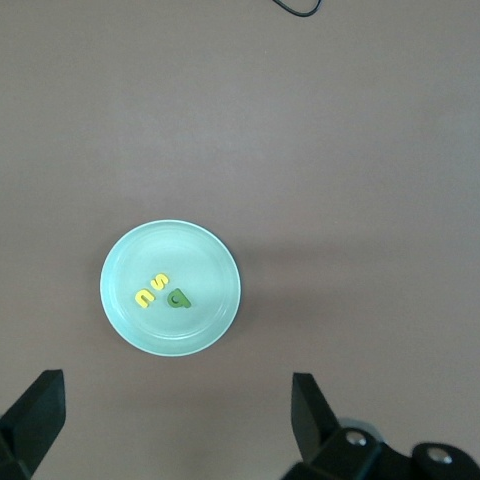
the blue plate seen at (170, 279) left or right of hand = left
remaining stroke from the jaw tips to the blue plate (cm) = 40.0
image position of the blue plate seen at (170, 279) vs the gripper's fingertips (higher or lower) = higher
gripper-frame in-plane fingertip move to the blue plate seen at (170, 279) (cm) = 3.9 left and 4.2 down
